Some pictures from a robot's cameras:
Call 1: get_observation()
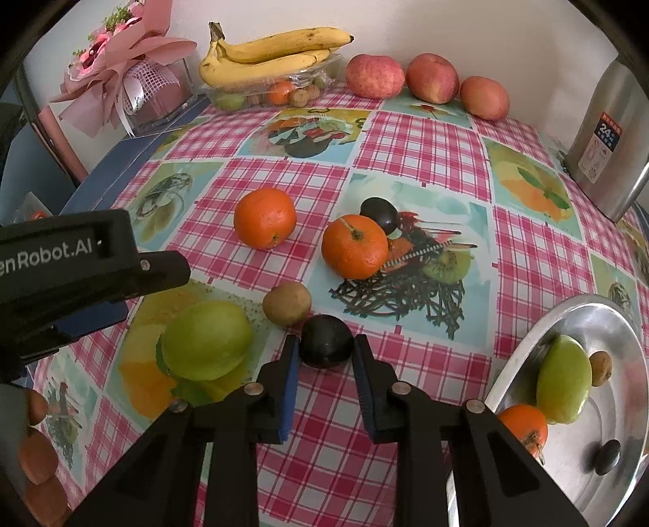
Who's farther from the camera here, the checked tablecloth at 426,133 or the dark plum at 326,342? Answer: checked tablecloth
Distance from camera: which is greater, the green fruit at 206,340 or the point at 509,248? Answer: point at 509,248
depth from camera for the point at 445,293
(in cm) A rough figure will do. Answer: 14
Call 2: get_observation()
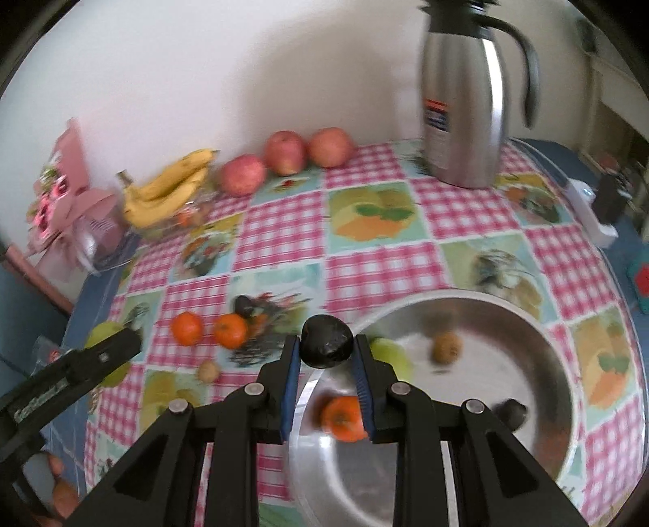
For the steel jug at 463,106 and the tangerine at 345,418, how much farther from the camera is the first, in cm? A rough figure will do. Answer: 5
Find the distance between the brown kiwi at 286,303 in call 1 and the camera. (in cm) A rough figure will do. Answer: 12
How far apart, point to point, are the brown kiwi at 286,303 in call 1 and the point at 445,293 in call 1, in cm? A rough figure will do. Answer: 9
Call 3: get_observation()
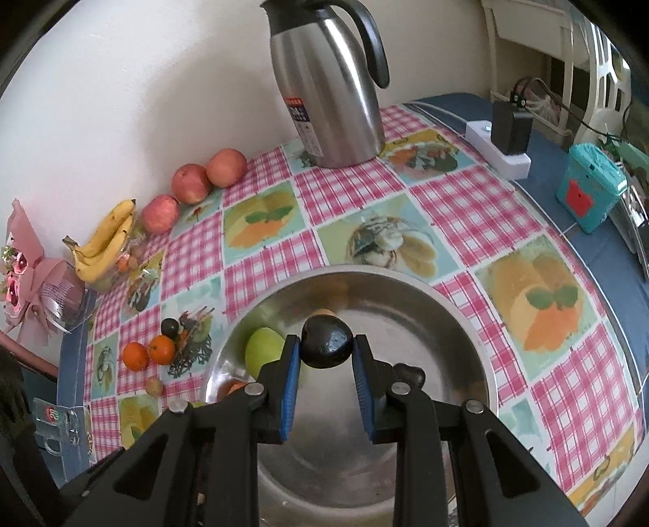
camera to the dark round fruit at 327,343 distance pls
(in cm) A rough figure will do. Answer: 11
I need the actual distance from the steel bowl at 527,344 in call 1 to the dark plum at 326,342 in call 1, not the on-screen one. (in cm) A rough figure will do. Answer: 10
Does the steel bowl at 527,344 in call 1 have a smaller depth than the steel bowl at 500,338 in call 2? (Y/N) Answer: Y
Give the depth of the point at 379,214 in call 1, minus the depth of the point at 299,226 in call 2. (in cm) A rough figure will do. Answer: -17
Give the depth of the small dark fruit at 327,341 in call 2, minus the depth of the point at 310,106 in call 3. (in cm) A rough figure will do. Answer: -14
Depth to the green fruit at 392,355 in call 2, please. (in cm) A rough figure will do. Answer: 17
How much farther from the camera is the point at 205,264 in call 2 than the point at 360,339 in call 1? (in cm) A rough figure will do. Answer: 21
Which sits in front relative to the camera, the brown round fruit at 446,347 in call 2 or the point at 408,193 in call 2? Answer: brown round fruit at 446,347 in call 2
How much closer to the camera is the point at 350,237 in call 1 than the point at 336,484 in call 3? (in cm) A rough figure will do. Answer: 2
